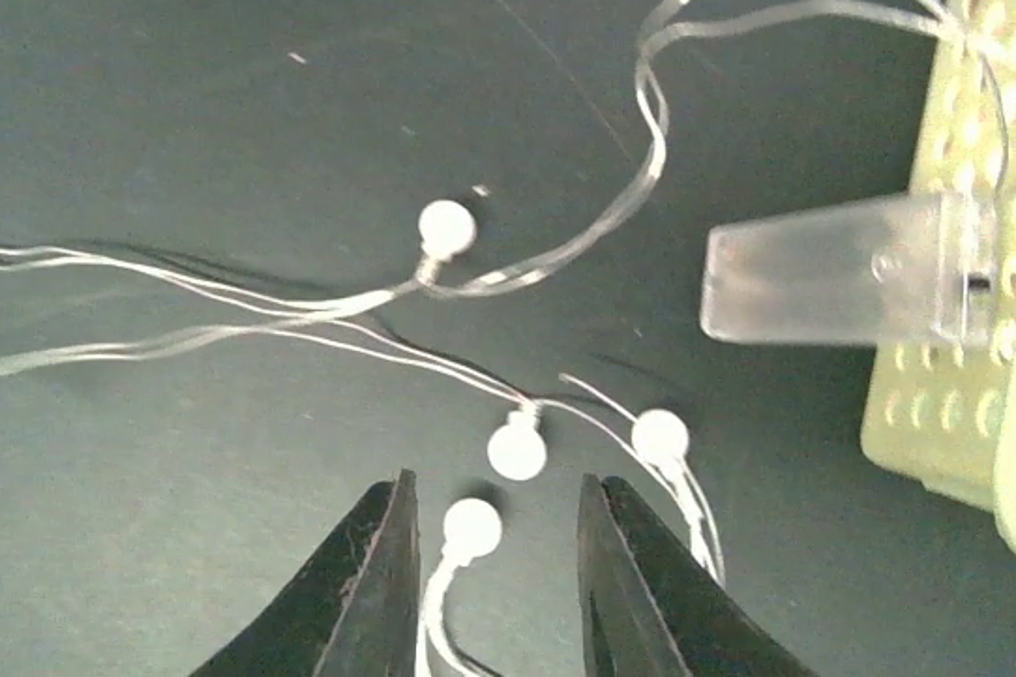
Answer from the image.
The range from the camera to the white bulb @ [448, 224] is 9.1 inches.
